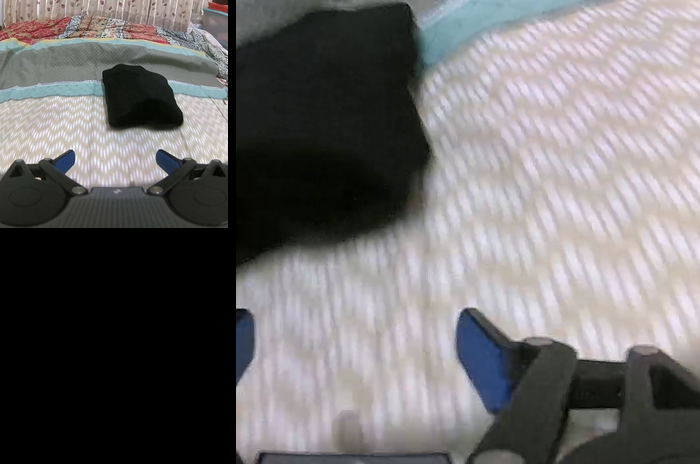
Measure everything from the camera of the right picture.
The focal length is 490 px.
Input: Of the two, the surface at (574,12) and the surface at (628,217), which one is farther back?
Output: surface at (574,12)
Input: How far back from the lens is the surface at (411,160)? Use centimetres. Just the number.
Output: 30.0
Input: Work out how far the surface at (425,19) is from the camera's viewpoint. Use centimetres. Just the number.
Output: 44.0
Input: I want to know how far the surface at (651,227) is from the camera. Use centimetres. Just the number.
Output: 22.3
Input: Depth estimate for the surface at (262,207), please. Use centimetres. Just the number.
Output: 31.4
